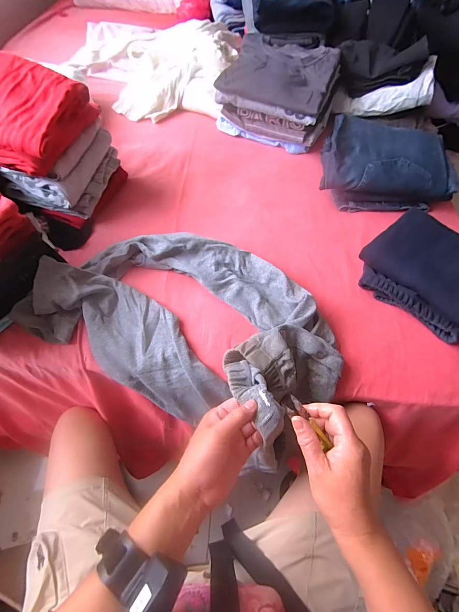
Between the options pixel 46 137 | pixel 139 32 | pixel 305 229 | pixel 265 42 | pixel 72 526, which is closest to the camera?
pixel 72 526

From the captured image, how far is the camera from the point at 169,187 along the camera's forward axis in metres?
0.728

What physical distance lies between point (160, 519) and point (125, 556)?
4.0 cm

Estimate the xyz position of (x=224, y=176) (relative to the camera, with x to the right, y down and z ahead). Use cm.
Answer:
(-1.2, -31.8, 75.0)

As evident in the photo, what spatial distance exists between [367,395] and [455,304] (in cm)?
21.7

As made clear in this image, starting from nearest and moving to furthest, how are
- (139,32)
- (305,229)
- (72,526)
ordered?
1. (72,526)
2. (305,229)
3. (139,32)

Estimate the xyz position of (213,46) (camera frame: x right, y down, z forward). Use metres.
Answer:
(-0.047, -0.751, 0.887)

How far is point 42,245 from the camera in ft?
1.783

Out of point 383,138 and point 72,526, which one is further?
point 383,138

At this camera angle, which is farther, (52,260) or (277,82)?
(277,82)

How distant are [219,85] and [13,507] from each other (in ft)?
4.218

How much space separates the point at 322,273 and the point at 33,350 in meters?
0.554

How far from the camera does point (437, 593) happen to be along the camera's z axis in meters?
0.755

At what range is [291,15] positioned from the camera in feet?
2.724

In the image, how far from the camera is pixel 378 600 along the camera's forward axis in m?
0.272

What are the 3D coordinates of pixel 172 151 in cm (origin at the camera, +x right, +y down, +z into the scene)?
(-14.8, -40.3, 80.1)

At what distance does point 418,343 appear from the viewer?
548 millimetres

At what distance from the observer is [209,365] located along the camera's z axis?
52.0 centimetres

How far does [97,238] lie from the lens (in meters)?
0.658

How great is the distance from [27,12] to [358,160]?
1400mm

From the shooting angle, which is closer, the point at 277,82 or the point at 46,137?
the point at 46,137

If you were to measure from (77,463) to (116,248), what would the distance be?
386 millimetres

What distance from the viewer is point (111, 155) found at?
0.672 meters
